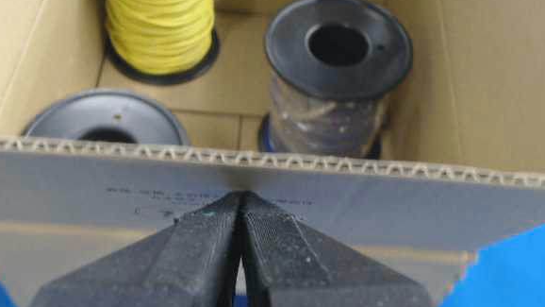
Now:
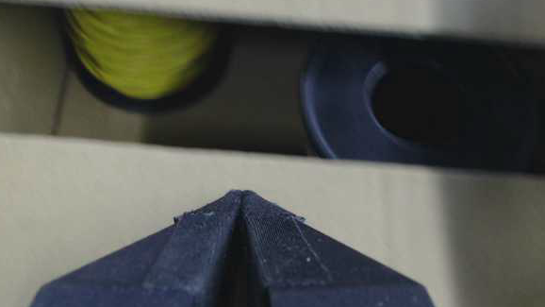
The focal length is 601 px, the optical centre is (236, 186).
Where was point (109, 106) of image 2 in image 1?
[133, 80]
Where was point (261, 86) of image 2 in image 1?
[240, 68]
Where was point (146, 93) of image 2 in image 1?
[159, 69]
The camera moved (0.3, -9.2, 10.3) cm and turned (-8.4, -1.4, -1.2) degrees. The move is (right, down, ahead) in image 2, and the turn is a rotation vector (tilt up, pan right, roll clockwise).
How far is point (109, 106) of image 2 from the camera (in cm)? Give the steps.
Match in image 1: (133, 80)
Lens distortion: small
Without the rotation = (133, 80) rotated by (8.4, 1.4, 1.2) degrees = (148, -15)
Disparity in y = -15 - 106 = -121 px
Pixels from centre = -15 - 186 = -201 px
Depth = (focal length × move down - pixels from centre × move ahead) / disparity = (601 × (-9.2) - (-201) × 10.3) / (-121) = (-5529.2 - (-2070.3)) / (-121) = -3458.9 / (-121) = 28.6 cm
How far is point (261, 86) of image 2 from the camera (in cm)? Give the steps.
Match in image 1: (240, 68)
Lens distortion: small
Without the rotation = (240, 68) rotated by (8.4, 1.4, 1.2) degrees = (259, -27)
Disparity in y = -27 - 86 = -113 px
Pixels from centre = -27 - 186 = -213 px
Depth = (focal length × move down - pixels from centre × move ahead) / disparity = (601 × (-9.2) - (-213) × 10.3) / (-113) = (-5529.2 - (-2193.9)) / (-113) = -3335.3 / (-113) = 29.5 cm
